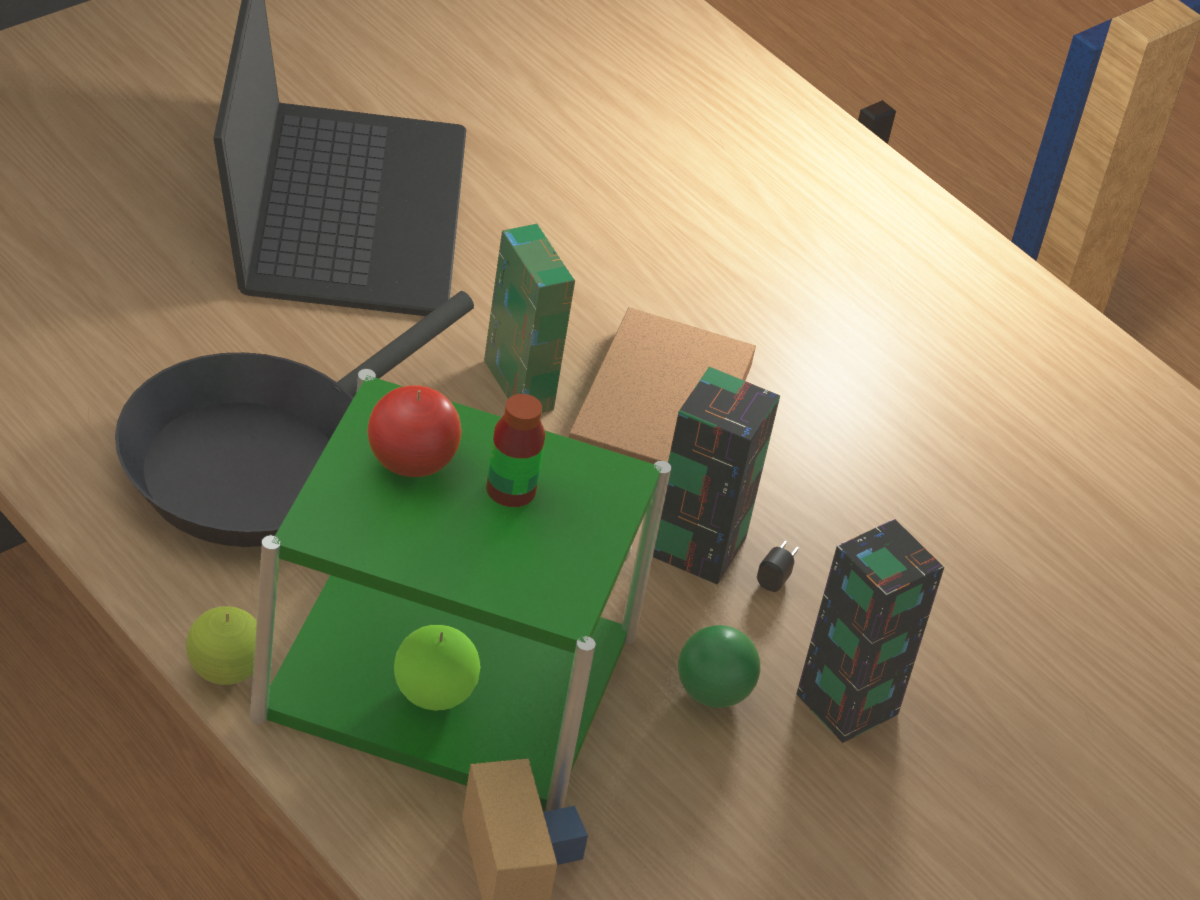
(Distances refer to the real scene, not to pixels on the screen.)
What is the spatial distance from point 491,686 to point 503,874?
25.1cm

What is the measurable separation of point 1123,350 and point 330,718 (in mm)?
998

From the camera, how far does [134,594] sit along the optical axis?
8.322 ft

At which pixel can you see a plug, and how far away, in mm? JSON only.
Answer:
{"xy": [776, 568], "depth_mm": 2618}

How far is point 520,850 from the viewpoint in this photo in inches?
90.28

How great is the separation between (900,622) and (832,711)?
0.127 metres

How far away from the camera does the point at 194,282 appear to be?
2.848 metres

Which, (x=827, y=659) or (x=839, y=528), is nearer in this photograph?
(x=827, y=659)

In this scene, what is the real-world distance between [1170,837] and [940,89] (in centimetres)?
237.9

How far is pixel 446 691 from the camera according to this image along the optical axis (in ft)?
7.951

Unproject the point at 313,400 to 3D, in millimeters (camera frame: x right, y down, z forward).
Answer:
(-276, -48, 2715)

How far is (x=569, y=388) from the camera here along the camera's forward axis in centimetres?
280.8

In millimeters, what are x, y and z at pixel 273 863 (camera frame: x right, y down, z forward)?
(-389, 493, 3366)

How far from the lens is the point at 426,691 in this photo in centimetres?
242.3

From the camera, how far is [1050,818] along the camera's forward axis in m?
2.489

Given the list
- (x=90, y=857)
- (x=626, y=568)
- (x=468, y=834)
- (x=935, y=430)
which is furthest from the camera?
(x=90, y=857)

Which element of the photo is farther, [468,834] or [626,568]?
[626,568]

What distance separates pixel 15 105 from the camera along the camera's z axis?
301.3 cm
